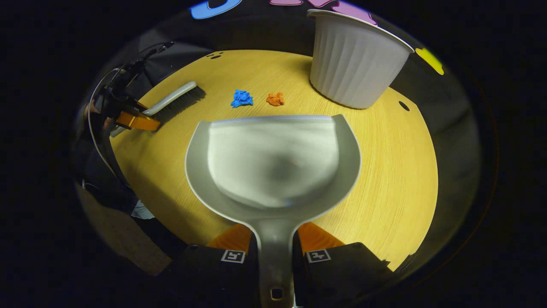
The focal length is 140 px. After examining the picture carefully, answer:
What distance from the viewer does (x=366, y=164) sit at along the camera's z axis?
0.627ft

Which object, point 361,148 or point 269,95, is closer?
point 361,148

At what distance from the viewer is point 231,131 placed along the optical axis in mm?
178

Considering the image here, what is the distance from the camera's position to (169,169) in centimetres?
18.4

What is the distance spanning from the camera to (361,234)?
14.1 cm

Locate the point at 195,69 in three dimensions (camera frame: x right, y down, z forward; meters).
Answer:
(-0.320, -0.403, 0.371)

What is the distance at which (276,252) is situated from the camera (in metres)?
0.08

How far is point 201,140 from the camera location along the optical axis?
16.3 cm

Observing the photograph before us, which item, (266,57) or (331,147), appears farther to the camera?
(266,57)

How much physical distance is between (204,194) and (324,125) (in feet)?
0.58

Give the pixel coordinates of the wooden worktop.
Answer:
(393, 171)

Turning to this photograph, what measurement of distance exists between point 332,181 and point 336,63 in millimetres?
228

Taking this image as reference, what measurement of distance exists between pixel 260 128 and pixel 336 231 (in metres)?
0.19

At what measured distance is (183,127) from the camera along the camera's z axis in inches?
8.84

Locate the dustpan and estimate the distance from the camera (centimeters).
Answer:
(273, 164), 16.7 centimeters

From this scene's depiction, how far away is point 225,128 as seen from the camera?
179 mm

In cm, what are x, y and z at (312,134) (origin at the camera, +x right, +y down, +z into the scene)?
(5.0, -3.5, 17.3)

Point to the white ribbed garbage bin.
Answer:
[354, 64]

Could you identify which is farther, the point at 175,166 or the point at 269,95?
the point at 269,95

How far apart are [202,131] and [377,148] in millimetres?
298

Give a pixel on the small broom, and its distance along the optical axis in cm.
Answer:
(175, 100), 20.9 cm
